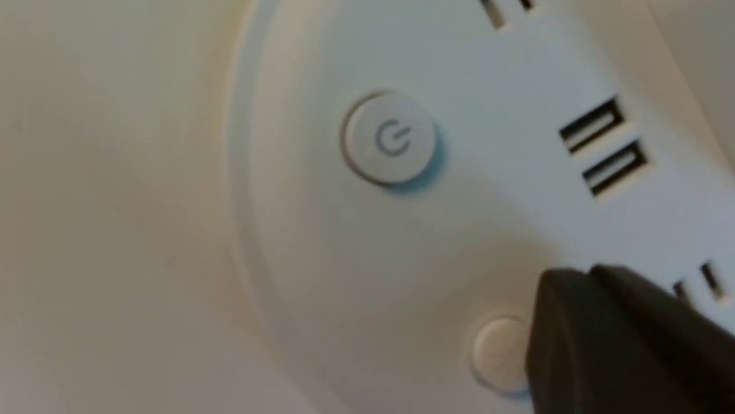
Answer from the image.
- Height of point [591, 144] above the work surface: 3.0 cm
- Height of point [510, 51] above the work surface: 3.0 cm
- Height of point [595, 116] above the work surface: 3.0 cm
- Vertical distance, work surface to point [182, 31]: 0.0 cm
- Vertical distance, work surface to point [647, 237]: 3.0 cm
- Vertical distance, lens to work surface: 14.4 cm
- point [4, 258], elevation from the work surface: 0.0 cm
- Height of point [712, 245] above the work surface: 3.1 cm
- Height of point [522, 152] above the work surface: 3.0 cm
